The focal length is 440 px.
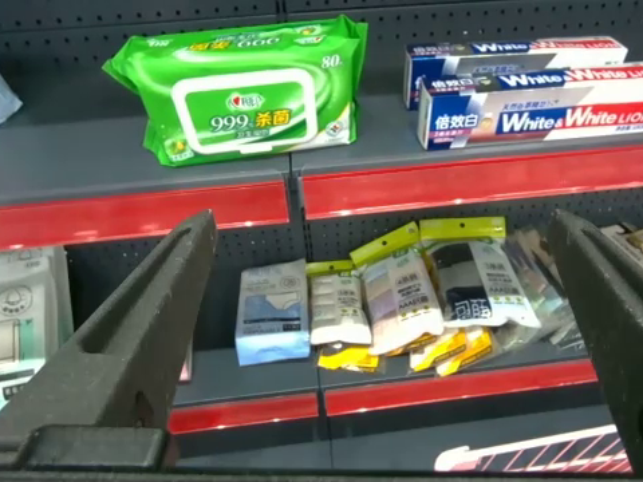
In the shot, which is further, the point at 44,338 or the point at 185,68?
the point at 44,338

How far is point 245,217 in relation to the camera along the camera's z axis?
0.421 metres

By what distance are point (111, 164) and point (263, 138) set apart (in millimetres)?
155

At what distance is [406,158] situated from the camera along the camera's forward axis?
1.398ft

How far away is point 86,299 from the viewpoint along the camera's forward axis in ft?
2.907

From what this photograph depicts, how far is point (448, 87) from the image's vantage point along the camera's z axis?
0.409 metres

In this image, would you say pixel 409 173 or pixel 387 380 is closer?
pixel 409 173

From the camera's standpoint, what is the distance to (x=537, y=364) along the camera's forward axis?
32.44 inches

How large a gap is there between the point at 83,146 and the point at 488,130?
0.417 metres

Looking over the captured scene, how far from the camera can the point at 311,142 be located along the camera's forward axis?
434 mm

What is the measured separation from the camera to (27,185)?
419mm

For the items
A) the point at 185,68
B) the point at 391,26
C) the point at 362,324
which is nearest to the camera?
the point at 185,68

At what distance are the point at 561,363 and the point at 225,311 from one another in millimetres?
666

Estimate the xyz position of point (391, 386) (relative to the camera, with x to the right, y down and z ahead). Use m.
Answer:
(0.124, 0.255, 0.760)

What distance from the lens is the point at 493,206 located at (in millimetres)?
908

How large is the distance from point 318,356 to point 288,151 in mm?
449

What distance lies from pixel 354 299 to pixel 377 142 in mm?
423

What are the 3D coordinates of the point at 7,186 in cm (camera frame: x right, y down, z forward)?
(-28.9, -5.0, 41.9)

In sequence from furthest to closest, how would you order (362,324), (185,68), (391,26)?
(362,324), (391,26), (185,68)

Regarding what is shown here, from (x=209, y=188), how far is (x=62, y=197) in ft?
0.432

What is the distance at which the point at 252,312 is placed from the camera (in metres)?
0.785

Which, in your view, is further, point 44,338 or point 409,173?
point 44,338

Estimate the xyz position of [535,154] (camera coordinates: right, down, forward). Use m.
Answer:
(0.218, -0.088, 0.434)
